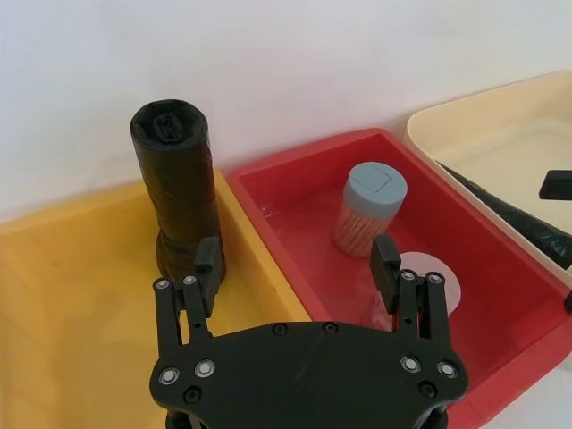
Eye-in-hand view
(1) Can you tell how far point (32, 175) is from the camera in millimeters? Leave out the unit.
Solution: 246
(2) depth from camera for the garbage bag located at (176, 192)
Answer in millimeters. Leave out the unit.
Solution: 204
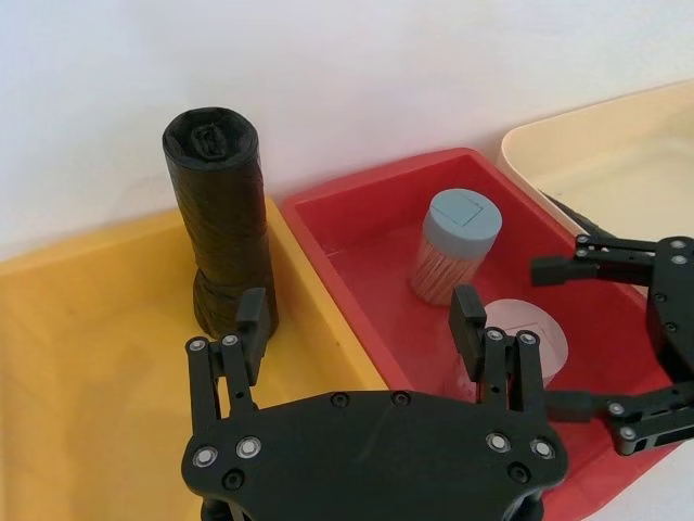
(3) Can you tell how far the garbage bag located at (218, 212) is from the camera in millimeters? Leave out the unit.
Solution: 196
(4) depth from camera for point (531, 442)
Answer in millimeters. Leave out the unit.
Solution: 104
